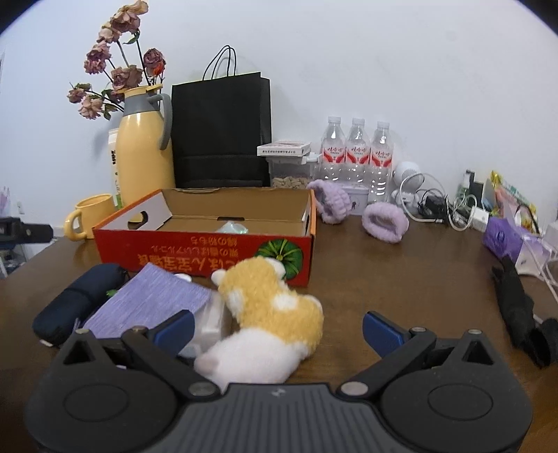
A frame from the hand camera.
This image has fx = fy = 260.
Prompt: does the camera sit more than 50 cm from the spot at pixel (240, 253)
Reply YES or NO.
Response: NO

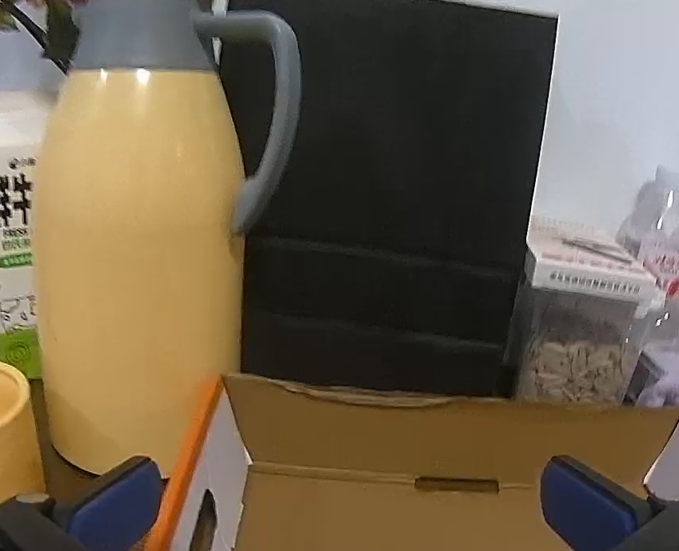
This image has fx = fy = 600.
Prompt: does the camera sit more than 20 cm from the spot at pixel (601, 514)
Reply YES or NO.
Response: NO

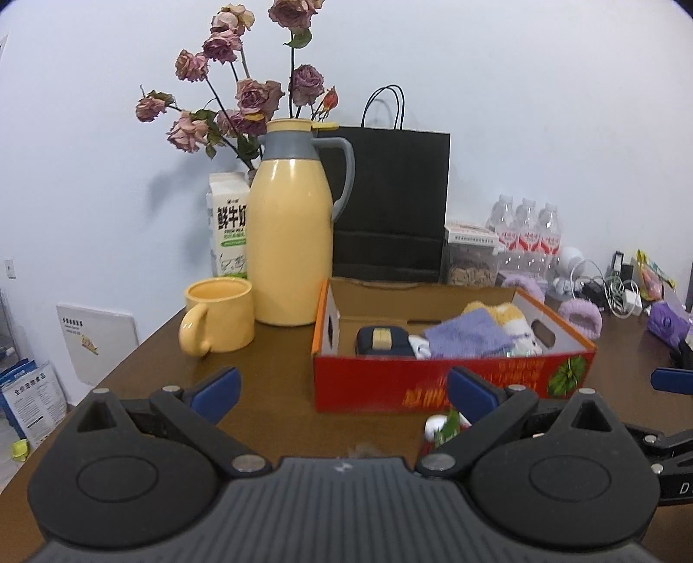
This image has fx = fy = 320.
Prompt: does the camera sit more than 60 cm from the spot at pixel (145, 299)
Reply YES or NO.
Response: YES

